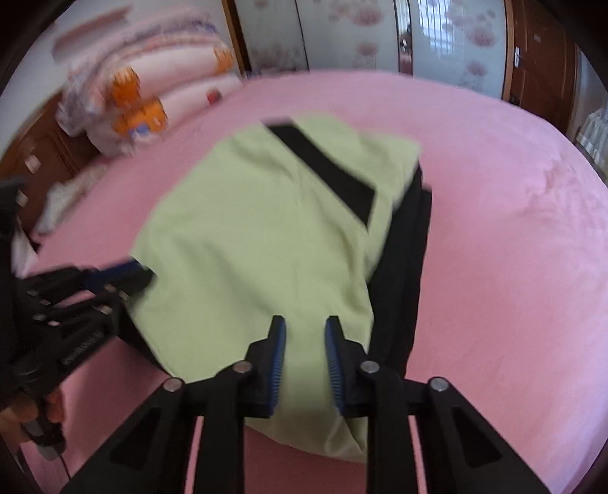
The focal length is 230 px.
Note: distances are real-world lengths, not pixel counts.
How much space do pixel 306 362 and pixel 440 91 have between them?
91.1 centimetres

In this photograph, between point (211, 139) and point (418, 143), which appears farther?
point (211, 139)

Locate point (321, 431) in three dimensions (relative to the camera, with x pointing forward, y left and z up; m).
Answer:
(0.093, -0.008, -0.085)

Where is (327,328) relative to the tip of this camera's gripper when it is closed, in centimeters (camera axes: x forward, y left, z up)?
(-2.6, -0.9, 0.5)

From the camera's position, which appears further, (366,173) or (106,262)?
(106,262)

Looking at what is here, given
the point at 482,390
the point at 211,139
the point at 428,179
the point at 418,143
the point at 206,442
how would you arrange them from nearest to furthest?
the point at 206,442, the point at 482,390, the point at 428,179, the point at 418,143, the point at 211,139

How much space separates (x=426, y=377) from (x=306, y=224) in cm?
13.5

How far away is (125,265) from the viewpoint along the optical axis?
14.5cm

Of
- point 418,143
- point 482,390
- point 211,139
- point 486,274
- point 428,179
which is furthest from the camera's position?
point 211,139

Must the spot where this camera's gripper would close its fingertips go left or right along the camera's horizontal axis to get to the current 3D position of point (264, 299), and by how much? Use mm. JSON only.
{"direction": "left", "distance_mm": 25}

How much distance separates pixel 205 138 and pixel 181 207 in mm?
390

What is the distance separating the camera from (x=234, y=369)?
72mm

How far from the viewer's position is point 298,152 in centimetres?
19.9

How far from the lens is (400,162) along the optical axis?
17.5 cm

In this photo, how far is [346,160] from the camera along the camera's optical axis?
0.187 metres

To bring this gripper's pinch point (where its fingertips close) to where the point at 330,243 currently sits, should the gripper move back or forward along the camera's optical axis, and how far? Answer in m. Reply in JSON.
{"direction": "forward", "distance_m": 0.023}

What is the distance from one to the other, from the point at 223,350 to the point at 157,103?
838mm

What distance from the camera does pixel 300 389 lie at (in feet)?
0.342

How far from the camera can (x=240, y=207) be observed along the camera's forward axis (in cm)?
17.8

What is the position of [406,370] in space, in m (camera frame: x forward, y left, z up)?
(0.131, -0.067, -0.072)

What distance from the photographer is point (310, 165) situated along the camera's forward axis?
0.188 metres

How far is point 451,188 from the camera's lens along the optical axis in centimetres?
24.2

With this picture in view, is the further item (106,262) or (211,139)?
(211,139)

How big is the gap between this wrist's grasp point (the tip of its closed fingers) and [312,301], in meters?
0.014

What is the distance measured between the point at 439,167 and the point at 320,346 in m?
0.299

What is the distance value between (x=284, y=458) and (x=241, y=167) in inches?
9.44

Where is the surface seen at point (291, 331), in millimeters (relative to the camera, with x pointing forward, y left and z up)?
(122, 7, -38)
